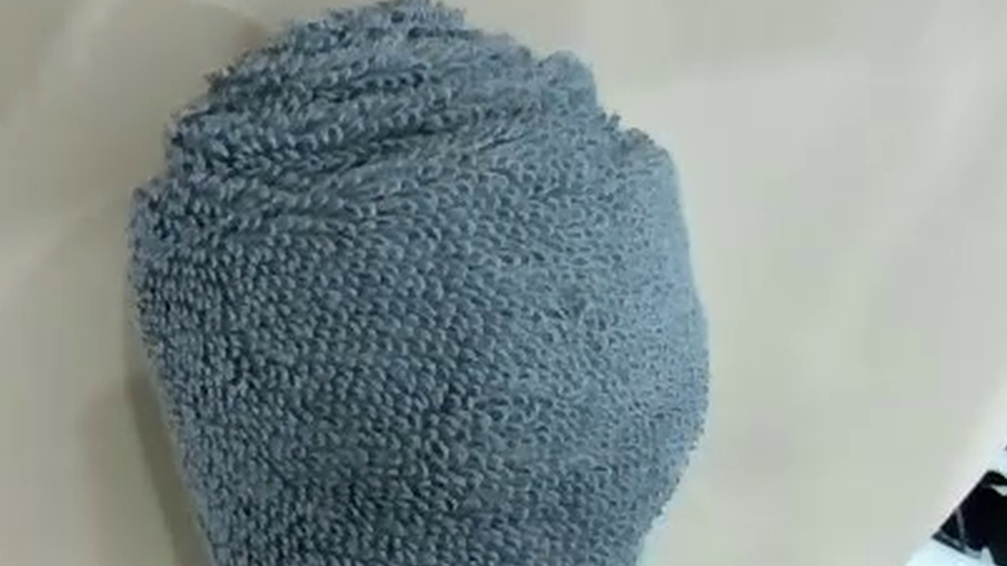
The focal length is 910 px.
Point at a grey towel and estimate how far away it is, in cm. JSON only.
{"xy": [414, 296], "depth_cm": 10.8}
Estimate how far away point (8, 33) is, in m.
0.121
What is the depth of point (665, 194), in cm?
12.9
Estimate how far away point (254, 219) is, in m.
0.112
